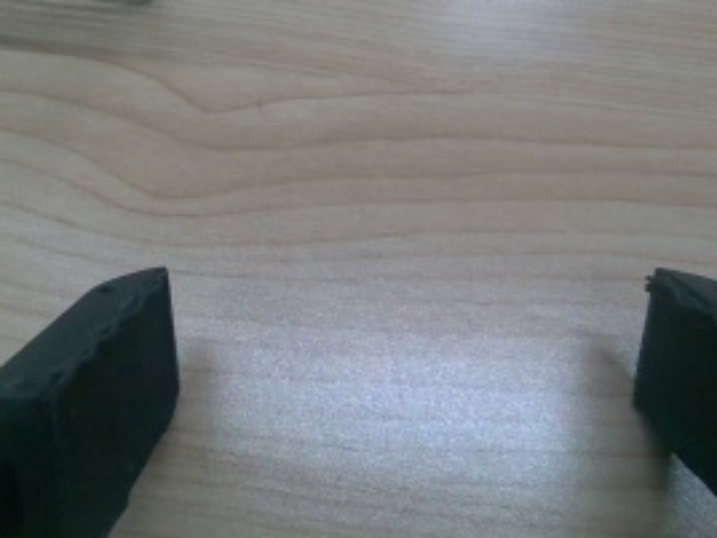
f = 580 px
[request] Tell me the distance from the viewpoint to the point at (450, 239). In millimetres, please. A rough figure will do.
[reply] From the lens, the point at (450, 239) is about 120 mm away.
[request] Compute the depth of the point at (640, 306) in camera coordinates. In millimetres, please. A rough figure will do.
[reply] The distance between the lens and the point at (640, 306) is 114 mm.
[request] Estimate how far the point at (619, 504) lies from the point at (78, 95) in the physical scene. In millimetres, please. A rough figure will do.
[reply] The point at (78, 95) and the point at (619, 504) are 143 mm apart.
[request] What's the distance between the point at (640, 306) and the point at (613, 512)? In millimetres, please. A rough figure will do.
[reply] Measured point to point, the point at (640, 306) and the point at (613, 512) are 40 mm apart.
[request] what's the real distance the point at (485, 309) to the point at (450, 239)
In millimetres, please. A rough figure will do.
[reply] Taking depth into account, the point at (485, 309) and the point at (450, 239) are 17 mm apart.
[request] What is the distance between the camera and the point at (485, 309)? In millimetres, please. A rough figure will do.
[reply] The point at (485, 309) appears at a camera distance of 113 mm.
